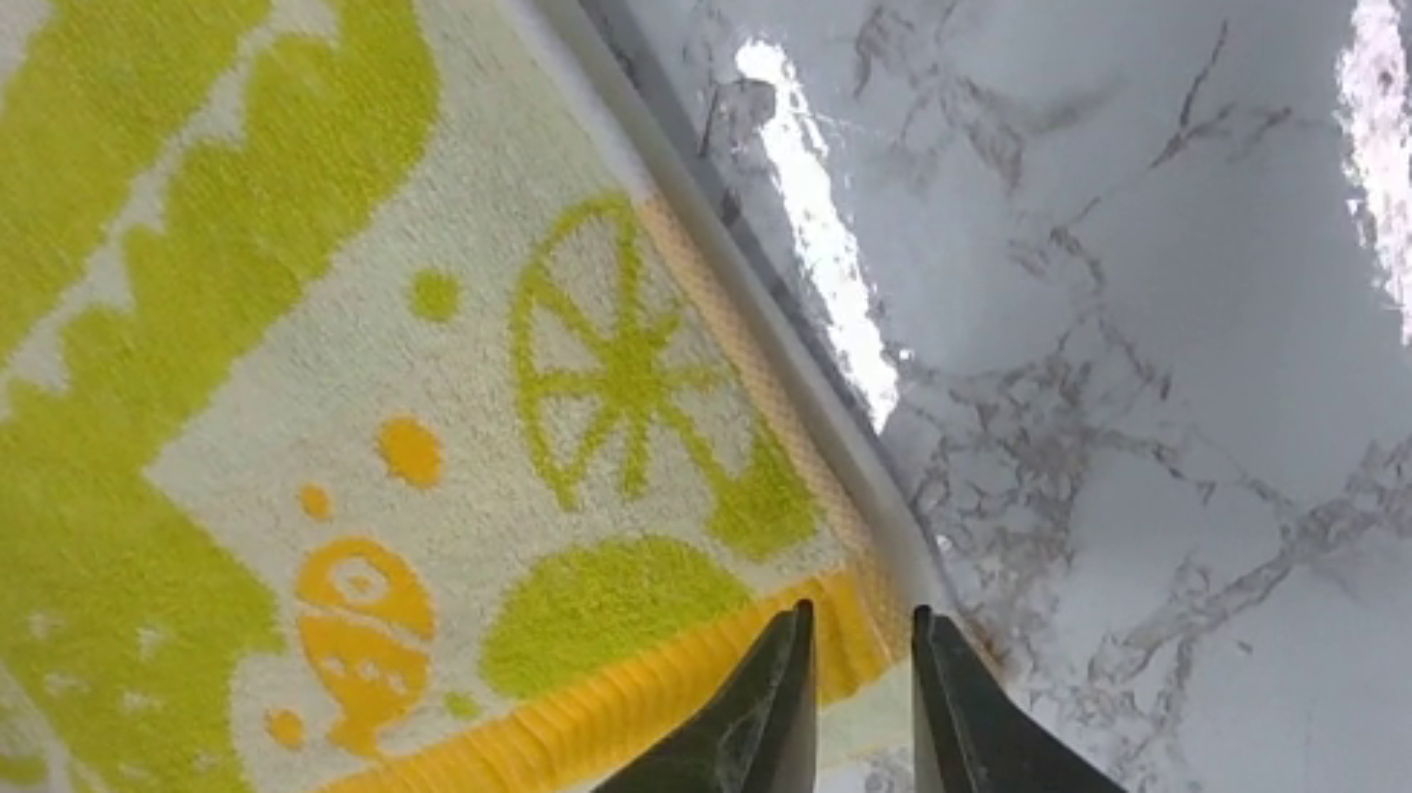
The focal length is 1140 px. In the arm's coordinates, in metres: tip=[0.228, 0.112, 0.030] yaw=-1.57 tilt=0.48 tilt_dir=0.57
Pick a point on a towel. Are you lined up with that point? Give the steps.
Towel: at (389, 470)
Going straight down, the gripper lands at: (894, 567)
Gap right in the image ~ -0.081 m
Gap up in the image ~ 0.008 m
Image right, in the arm's axes = (cos(yaw), sin(yaw)) = (cos(-1.57), sin(-1.57)) = (0.001, -1.000)
Image up, in the arm's axes = (-sin(yaw), cos(yaw)) = (1.000, 0.001)
Move = gap right * image right + gap up * image up = -0.081 * (0.001, -1.000) + 0.008 * (1.000, 0.001) = (0.008, 0.081) m
Target = tip + move = (0.228, 0.112) + (0.008, 0.081) = (0.236, 0.193) m
Distance to move = sqrt(0.008**2 + 0.081**2) = 0.081 m
Lined up (within 0.02 m)? 0.081 >= 0.02, so no
